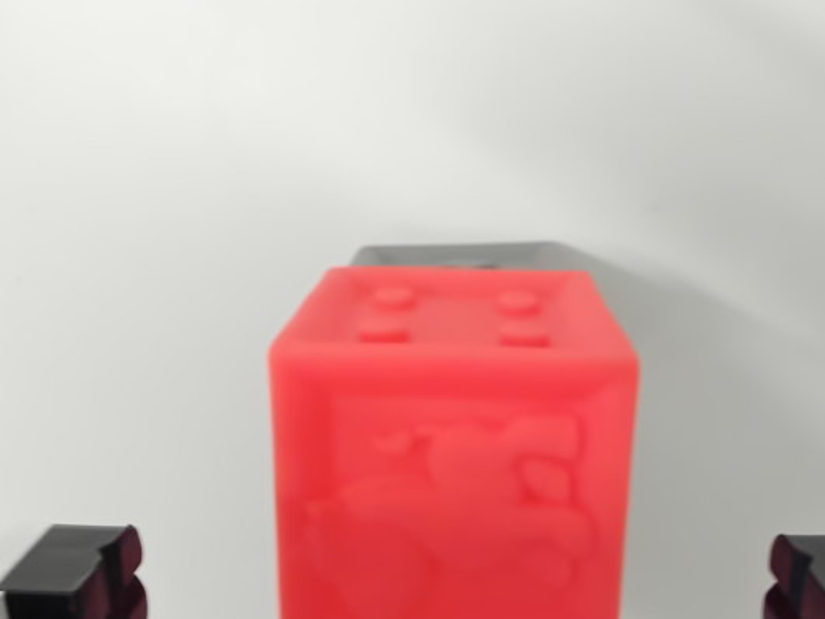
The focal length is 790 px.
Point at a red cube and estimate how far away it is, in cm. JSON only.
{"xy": [454, 405], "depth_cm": 11.7}
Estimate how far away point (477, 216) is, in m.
0.211
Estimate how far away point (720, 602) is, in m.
0.244
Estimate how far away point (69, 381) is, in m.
0.223
